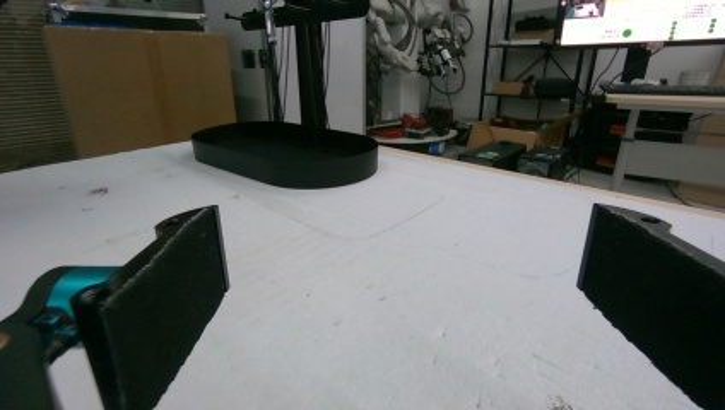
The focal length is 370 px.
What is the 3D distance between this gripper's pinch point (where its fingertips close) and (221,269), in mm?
49

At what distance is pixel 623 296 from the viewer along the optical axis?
0.08 m

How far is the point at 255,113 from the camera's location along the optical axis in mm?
2495

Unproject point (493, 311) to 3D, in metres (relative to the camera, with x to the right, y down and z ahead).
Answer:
(0.073, 0.059, 0.205)

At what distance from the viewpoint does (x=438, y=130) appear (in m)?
3.39

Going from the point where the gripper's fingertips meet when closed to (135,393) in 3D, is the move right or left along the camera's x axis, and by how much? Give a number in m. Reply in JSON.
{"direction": "left", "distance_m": 0.044}

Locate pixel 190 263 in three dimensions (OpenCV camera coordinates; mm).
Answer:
(-35, 12, 76)

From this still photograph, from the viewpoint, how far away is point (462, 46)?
3381mm

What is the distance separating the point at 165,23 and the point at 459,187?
7.356 ft

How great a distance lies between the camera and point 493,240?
28.3 centimetres

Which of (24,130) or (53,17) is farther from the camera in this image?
(24,130)

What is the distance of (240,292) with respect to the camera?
225 millimetres

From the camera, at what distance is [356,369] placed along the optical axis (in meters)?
0.17

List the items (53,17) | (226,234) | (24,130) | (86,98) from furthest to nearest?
(24,130) → (53,17) → (86,98) → (226,234)

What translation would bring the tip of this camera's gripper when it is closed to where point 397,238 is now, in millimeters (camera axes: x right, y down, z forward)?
(19, 20, 177)

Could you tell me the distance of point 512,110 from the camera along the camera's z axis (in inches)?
130.51

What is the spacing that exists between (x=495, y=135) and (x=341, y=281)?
267.5 cm

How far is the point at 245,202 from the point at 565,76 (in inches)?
127.07

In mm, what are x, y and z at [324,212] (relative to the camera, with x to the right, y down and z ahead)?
(-34, 7, 337)

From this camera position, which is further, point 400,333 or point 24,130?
point 24,130

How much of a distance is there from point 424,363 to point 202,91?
204.2cm

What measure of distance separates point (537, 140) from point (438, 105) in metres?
1.53

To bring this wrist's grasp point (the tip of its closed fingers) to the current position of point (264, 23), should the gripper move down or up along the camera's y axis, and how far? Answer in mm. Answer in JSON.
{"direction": "up", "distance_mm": 259}

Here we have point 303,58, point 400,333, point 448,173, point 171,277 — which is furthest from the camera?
point 303,58

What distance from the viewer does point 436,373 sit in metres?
0.17

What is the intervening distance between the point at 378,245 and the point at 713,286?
22.2cm
